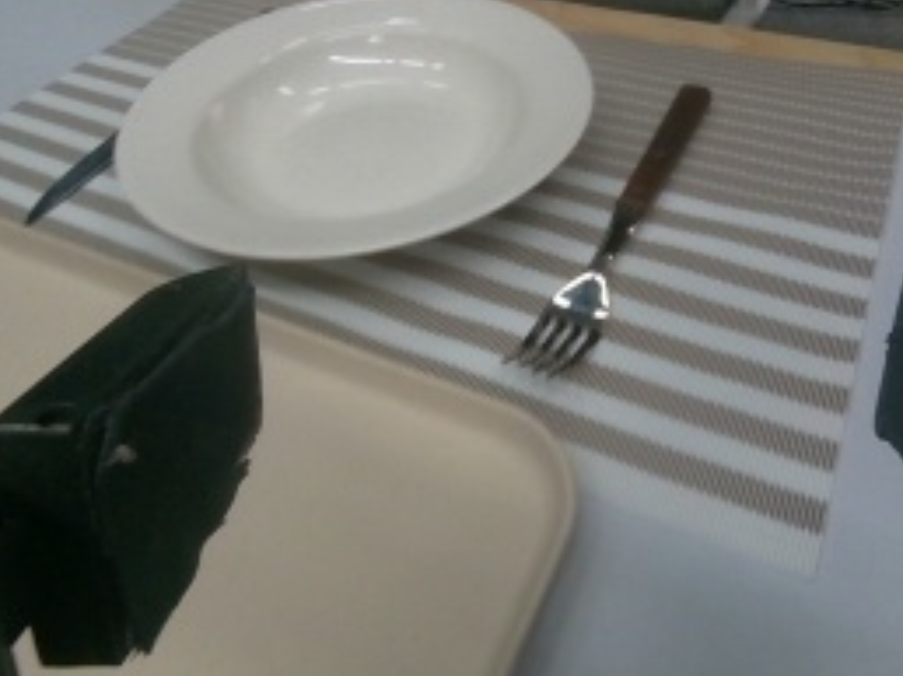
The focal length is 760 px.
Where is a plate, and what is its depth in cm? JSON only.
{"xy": [372, 113], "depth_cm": 38.2}
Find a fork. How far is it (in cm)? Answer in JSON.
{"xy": [561, 338], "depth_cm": 28.1}
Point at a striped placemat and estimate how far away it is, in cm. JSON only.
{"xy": [698, 411], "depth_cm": 25.5}
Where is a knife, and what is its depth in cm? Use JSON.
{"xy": [92, 162], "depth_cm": 38.0}
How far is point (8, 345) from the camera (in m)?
0.29
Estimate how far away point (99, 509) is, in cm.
6.2
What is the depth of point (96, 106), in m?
0.42
